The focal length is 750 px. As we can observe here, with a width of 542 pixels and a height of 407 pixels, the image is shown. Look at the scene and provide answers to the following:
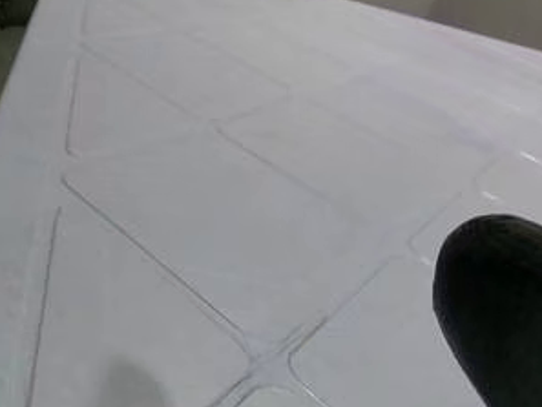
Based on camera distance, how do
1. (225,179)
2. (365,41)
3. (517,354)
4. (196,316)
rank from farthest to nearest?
(365,41) > (225,179) > (196,316) > (517,354)

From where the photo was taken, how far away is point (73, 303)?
0.727 ft

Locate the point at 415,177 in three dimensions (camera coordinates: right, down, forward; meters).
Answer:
(0.077, -0.014, 0.418)

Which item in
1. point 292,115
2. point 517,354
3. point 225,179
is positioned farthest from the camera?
point 292,115

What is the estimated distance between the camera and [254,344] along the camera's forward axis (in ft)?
0.777

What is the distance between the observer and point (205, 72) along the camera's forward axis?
0.468 metres

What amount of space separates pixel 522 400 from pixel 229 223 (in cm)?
21.6

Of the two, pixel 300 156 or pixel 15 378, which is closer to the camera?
pixel 15 378

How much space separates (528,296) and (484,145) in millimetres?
450

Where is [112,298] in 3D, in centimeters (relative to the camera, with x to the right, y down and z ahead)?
(-5.0, 3.0, 23.1)

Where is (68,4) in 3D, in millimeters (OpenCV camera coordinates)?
(-142, -141, 506)

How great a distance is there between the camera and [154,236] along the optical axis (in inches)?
10.72

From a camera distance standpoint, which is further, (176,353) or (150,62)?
(150,62)

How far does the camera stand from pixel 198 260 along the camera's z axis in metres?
0.269

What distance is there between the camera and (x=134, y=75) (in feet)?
1.387

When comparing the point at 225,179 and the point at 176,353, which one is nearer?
the point at 176,353

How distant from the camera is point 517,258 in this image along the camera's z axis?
0.302 ft

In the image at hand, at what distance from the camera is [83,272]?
237 millimetres

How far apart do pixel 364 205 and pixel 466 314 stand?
26.3 cm

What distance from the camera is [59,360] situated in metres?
0.198

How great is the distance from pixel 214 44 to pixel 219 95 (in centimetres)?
10.8

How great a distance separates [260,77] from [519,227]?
41.0cm

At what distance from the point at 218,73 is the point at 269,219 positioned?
0.187 meters
